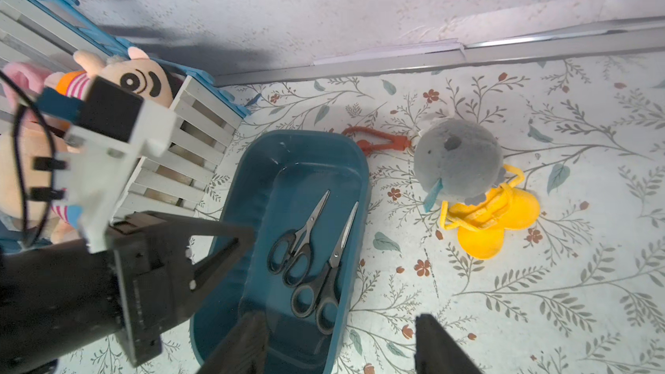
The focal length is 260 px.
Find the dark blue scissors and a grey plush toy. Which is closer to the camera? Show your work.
Dark blue scissors: at (299, 247), depth ≈ 33.0 cm
Grey plush toy: at (459, 169), depth ≈ 22.7 cm
Compare the depths: 22.7 < 33.0
Answer: grey plush toy
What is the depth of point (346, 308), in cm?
25.6
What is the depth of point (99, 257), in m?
0.160
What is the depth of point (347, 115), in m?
0.370
